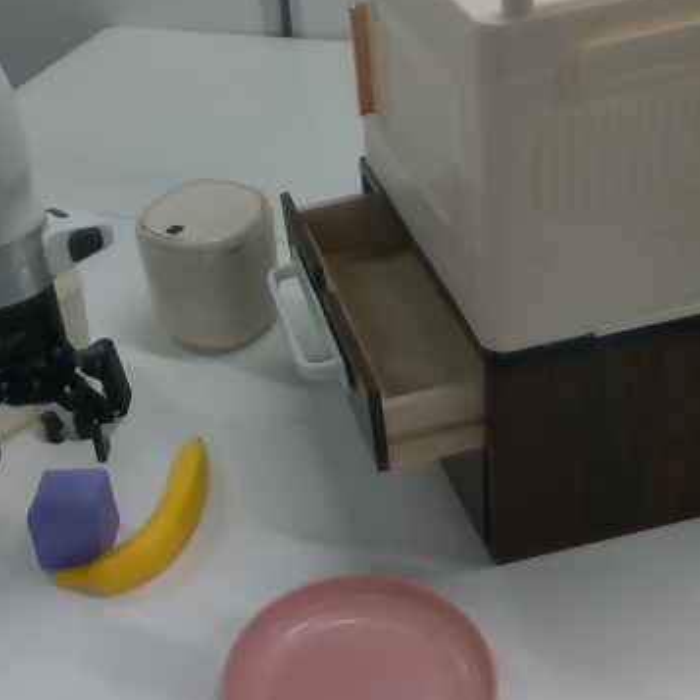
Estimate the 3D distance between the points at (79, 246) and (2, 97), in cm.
13.3
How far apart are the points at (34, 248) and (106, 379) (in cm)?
12.5
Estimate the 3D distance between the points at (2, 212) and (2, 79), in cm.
8.9
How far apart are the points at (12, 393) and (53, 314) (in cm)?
8.0
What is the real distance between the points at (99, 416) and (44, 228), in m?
0.163
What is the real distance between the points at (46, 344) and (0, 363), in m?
0.035
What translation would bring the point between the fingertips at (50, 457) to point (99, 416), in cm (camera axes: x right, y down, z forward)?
4.5, -3.7, -4.1
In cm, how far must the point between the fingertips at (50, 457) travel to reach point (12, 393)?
7.6
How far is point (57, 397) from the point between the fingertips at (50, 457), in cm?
7.8
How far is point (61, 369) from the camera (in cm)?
90.2
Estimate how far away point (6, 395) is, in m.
0.907
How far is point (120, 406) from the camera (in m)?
0.916
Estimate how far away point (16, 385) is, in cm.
91.2
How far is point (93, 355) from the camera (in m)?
0.900
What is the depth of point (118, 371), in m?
0.921
